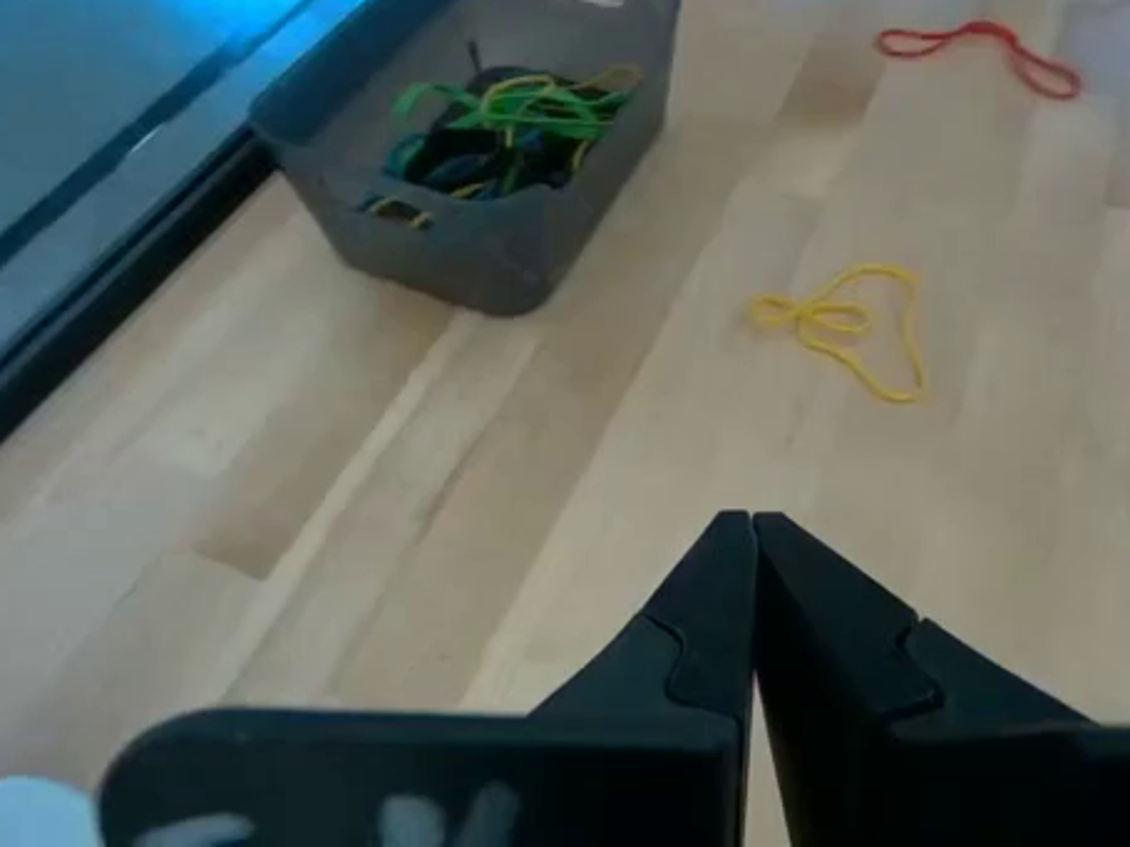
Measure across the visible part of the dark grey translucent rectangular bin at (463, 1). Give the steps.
True size ≈ 15.7 cm
Opposite edges: (354, 13), (620, 187)
Apparent size = √((620 - 354)² + (187 - 13)²) = 318 px
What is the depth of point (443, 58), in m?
0.461
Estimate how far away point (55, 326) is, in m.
0.364
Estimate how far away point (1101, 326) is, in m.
0.384
